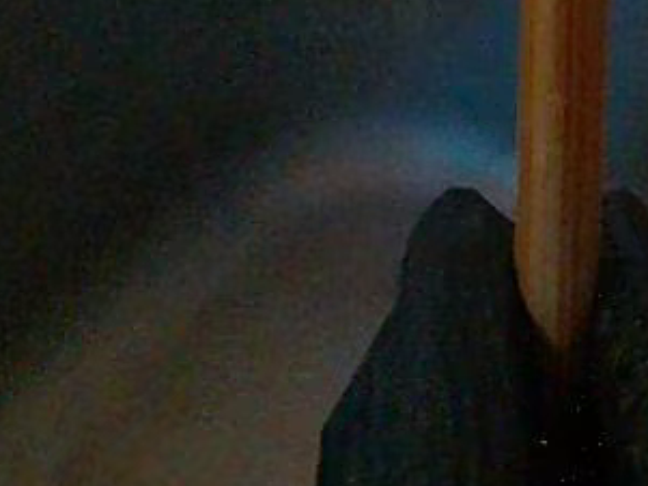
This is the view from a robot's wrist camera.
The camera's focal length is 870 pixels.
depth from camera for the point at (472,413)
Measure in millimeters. It's about 61mm away.
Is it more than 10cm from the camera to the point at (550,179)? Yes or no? no
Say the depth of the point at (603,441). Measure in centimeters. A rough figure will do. I'd say 7cm.
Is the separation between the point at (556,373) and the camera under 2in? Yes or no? no
